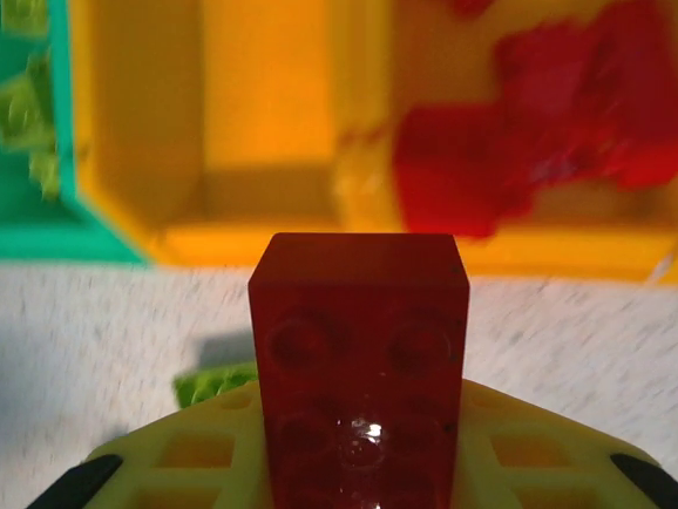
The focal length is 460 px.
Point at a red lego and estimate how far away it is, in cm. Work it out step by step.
Pixel: (360, 312)
Edges: (259, 372), (461, 372)
Span in pixels = 461 - 259 = 202 px
Real span: about 2.9 cm
Distance from the camera = focal length * real span / span in pixels = 460 * 2.9 / 202 = 6.6 cm
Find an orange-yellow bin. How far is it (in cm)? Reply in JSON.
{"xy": [245, 77], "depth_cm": 24.5}
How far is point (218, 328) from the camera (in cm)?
26.8
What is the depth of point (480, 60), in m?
0.21
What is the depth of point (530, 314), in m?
0.22
